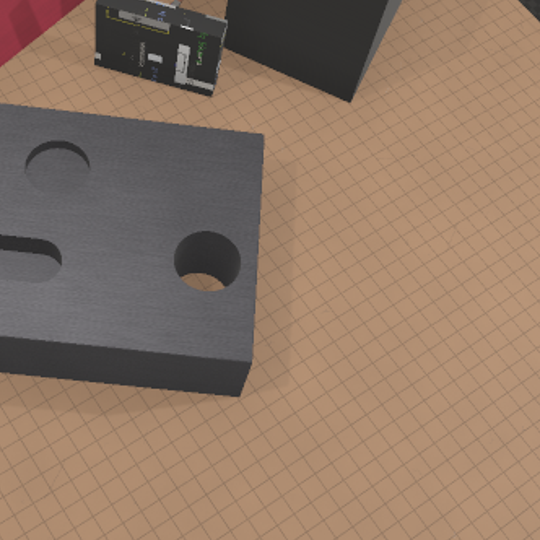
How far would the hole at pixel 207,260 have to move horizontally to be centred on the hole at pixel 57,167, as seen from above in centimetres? 11cm
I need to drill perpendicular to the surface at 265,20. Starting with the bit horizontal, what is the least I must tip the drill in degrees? 0°
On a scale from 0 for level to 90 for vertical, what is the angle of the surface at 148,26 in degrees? 89°
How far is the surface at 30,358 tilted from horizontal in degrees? 90°
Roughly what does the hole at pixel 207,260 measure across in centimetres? 4cm
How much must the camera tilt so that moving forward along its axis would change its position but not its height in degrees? 62°
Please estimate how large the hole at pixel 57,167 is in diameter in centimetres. 4cm
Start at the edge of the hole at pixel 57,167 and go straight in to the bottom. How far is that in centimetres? 1cm
